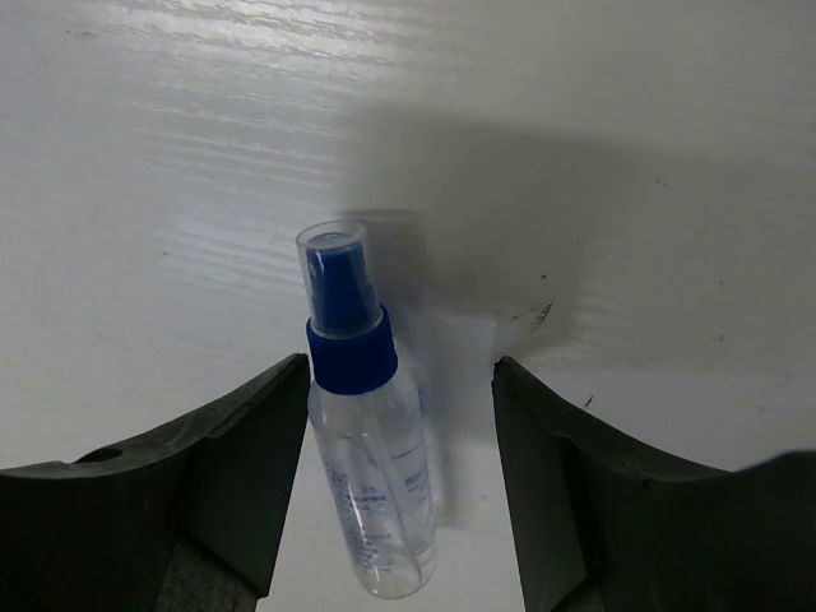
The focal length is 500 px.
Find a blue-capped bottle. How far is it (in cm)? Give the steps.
Location: (364, 398)
Edges: (311, 416), (418, 403)
Size in the image = √((418 - 311)² + (416 - 403)²) = 108 px
Real size ≈ 3.0 cm
Depth = focal length × real size / size in the image = 500 × 3.0 / 108 = 13.9 cm
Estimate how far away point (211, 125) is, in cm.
12.3
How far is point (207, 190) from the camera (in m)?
0.133
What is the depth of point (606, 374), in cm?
14.6
